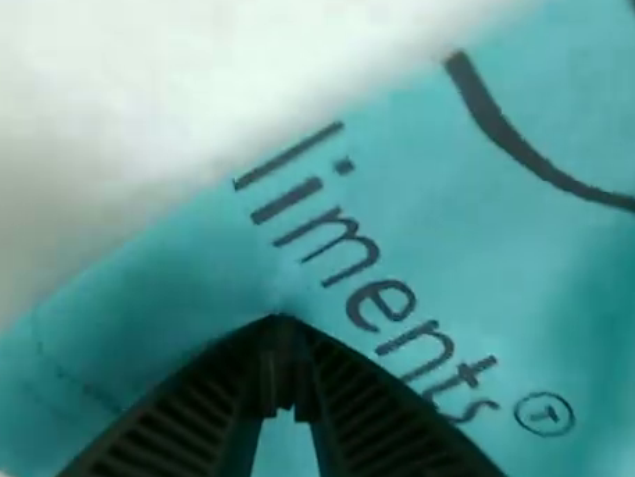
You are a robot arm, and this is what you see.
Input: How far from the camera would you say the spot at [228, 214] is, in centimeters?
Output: 12 centimeters
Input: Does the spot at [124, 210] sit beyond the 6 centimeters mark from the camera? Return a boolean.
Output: true
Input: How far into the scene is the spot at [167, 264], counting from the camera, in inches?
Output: 5 inches
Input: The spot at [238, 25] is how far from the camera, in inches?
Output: 4 inches
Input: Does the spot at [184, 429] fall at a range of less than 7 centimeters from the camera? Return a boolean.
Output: false
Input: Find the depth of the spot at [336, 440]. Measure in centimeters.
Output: 10 centimeters
